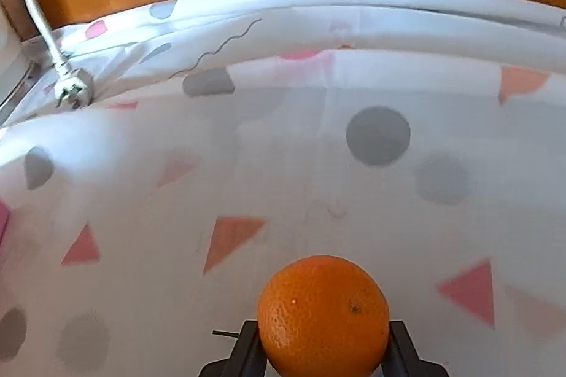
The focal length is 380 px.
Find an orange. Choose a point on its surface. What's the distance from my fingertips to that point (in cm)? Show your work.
Where the fingertips would meet: pixel (325, 334), depth ≈ 12.9 cm
Orange: pixel (322, 312), depth ≈ 9.7 cm
Forward = object depth - fingertip depth = 9.7 - 12.9 = -3.2 cm
Right of the fingertips ≈ -0.1 cm
Down from the fingertips ≈ -1.5 cm
Distance = √(forward² + right² + down²) = √((-3.2)² + (-0.1)² + (-1.5)²) = 3.5 cm
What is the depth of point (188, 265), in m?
0.15
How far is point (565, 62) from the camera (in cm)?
18.6
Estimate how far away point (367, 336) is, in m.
0.10
